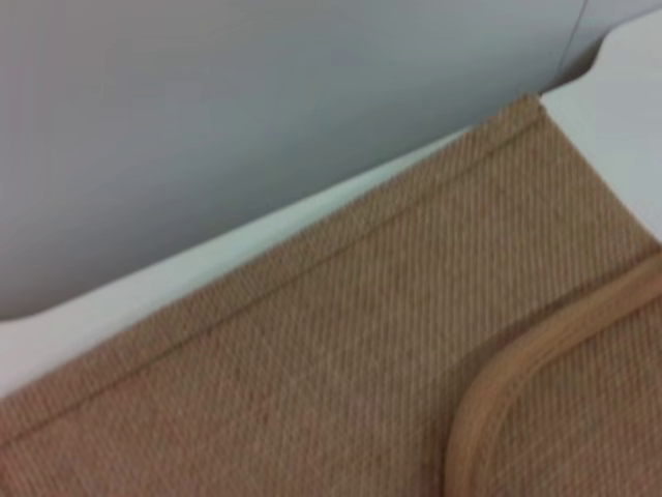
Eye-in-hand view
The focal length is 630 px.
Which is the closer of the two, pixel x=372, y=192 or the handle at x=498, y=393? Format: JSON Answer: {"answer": "handle at x=498, y=393"}
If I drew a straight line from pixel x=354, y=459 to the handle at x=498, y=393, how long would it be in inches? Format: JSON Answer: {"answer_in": 2}
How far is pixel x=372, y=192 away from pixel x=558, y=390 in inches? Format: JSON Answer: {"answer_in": 4}
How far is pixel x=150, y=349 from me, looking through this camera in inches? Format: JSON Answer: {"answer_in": 9}
